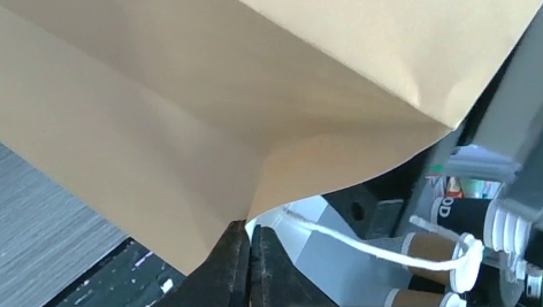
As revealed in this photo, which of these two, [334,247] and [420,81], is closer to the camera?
[420,81]

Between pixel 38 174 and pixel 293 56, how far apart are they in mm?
254

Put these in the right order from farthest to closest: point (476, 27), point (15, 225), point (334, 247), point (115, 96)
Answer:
1. point (334, 247)
2. point (15, 225)
3. point (115, 96)
4. point (476, 27)

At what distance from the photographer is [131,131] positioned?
152 millimetres

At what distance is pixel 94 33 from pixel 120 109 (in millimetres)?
26

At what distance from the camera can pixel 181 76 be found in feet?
0.427

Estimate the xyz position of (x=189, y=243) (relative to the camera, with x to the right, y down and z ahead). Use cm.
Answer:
(-2.8, 3.0, 16.6)

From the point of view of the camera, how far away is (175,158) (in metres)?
0.151

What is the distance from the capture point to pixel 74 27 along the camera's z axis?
13.3cm

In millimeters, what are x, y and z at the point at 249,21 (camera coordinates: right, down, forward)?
(-5, -29, 109)

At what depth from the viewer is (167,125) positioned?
146mm

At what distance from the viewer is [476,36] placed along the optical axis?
11.0 cm

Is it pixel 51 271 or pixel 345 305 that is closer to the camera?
pixel 51 271

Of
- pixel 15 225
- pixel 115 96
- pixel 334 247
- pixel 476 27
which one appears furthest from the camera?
pixel 334 247

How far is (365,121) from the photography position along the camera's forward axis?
12.1 centimetres

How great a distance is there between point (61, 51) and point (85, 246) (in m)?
0.232

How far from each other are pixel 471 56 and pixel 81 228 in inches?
11.72

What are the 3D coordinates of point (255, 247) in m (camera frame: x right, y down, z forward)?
(-0.004, 0.022, 0.117)

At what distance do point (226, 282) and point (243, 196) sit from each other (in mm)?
57

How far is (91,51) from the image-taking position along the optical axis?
5.37 inches

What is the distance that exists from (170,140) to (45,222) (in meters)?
0.211

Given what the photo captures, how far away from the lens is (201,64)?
124mm

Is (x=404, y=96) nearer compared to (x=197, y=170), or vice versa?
(x=404, y=96)
